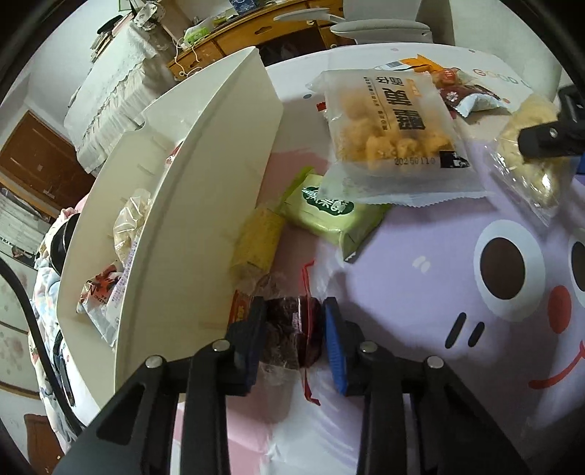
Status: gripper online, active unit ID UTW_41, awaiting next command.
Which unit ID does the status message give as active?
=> UTW_41
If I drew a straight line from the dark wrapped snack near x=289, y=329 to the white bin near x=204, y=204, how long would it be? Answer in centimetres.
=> 8.4 centimetres
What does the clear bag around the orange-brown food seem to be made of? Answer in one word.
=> Plastic
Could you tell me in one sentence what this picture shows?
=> Black gripper fingers reach toward a dark wrapped item on a table scattered with packaged snacks, next to an open white bin.
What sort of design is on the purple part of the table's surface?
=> A cartoon face
